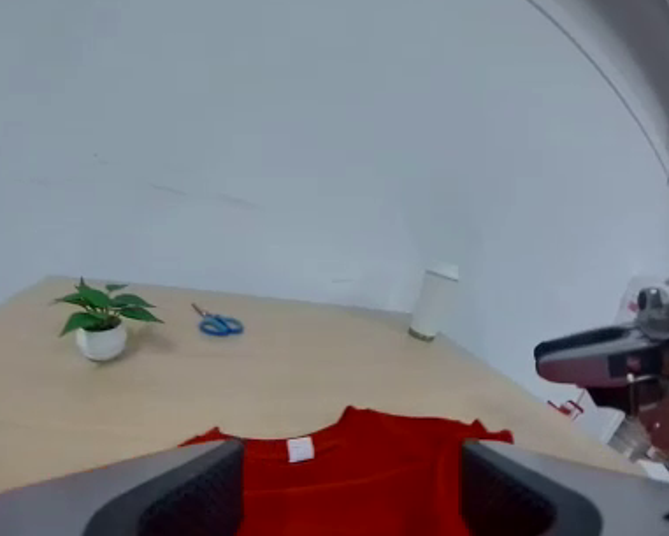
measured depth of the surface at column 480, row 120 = 76.4 cm
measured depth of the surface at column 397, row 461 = 20.1 cm
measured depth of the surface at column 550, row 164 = 85.1 cm
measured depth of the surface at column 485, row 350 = 94.4 cm
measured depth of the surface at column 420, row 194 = 77.2 cm
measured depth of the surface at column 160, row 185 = 62.3 cm
